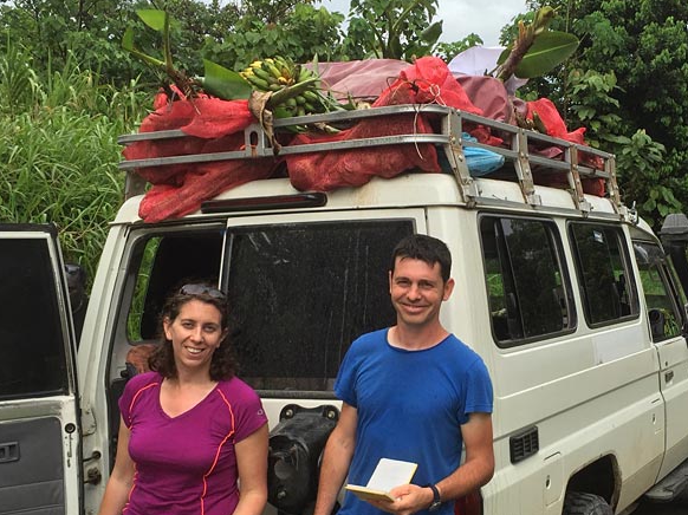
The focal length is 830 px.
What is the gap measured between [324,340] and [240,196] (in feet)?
1.98

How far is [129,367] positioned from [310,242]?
1008mm

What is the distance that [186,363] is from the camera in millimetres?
2508

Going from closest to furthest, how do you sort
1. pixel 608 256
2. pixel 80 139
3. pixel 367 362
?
pixel 367 362
pixel 608 256
pixel 80 139

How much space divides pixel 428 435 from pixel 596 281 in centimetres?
165

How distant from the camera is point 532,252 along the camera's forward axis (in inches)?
126

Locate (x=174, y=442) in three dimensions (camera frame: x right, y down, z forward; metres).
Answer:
(-0.49, 0.54, 2.46)

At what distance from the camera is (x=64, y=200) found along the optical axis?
22.1 ft

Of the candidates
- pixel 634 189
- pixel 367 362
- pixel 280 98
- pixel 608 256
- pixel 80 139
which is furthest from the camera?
pixel 634 189

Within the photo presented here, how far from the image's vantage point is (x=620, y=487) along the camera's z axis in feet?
11.3

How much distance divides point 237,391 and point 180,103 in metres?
1.16

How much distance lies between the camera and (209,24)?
11.2m

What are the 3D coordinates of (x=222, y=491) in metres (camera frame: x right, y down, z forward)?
(-0.36, 0.70, 2.50)

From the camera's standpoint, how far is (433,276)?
90.1 inches

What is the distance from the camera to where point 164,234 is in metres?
3.31

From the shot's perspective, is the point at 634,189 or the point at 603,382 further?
the point at 634,189

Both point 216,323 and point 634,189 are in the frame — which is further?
point 634,189

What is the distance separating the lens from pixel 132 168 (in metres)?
3.30

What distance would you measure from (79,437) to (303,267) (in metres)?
1.02

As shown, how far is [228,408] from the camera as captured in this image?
2.47m

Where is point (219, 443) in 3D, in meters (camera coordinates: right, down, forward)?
(-0.36, 0.54, 2.45)

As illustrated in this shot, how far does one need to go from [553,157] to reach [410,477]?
2.02 meters

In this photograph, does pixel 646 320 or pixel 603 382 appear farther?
pixel 646 320
